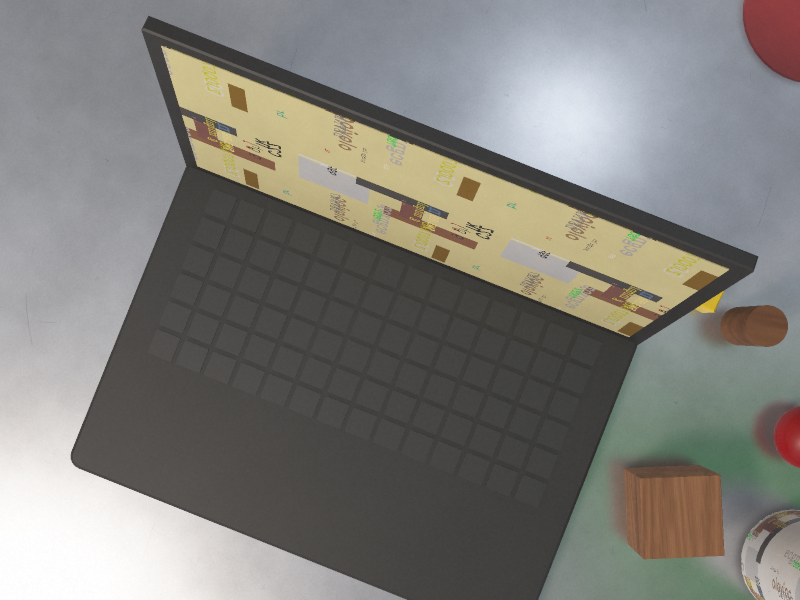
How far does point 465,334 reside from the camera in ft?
2.27

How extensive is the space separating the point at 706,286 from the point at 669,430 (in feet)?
0.58

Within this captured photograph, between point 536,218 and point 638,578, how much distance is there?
0.910 feet

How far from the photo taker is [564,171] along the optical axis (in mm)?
709

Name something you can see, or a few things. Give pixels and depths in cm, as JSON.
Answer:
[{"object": "cylinder", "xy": [754, 326], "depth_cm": 65.3}, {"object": "cube", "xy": [674, 511], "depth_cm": 65.5}]

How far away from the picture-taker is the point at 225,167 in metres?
0.67

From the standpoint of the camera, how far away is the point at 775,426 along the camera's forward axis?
690 millimetres

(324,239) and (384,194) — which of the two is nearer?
(384,194)

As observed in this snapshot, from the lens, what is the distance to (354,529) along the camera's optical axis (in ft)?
2.27

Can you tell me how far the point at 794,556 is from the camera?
621 millimetres

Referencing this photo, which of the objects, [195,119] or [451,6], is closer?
[195,119]

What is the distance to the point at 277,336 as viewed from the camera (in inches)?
27.30

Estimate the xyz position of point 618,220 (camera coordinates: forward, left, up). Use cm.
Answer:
(51.6, -10.2, 3.7)

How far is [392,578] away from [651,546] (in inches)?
6.31

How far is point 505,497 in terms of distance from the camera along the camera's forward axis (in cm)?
69.2

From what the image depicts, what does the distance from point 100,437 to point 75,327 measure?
7.3 cm

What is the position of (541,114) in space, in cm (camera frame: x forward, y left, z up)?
(71.0, -9.1, 11.9)
